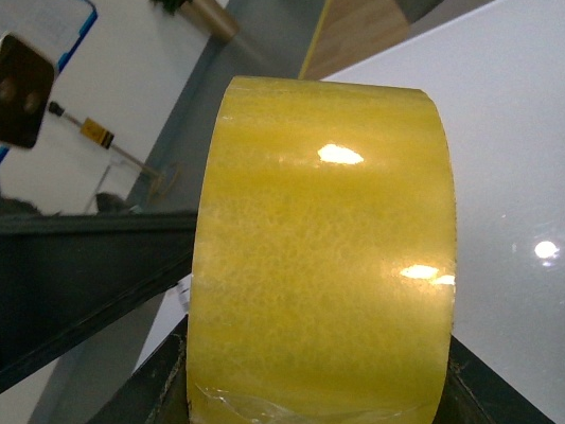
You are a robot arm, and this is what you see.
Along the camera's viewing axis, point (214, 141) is 8 cm out.
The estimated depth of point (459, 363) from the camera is 8 cm.
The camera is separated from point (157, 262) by 10 cm.
